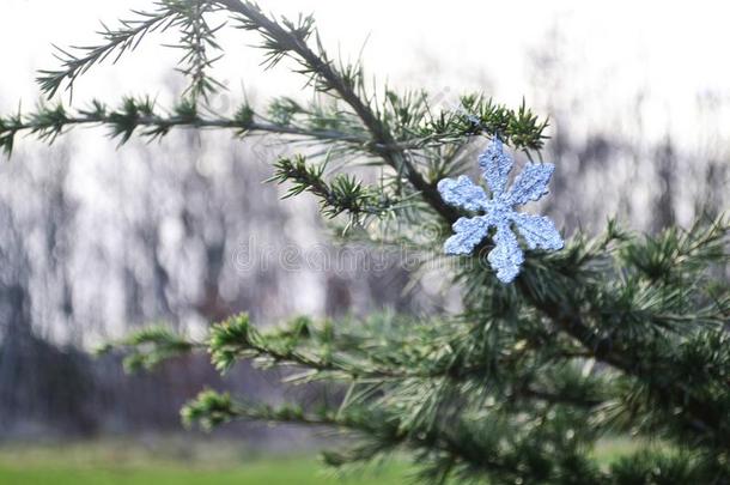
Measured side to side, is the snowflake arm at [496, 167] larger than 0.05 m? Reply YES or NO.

NO

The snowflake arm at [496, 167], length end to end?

0.035 m

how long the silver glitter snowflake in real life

0.080 m

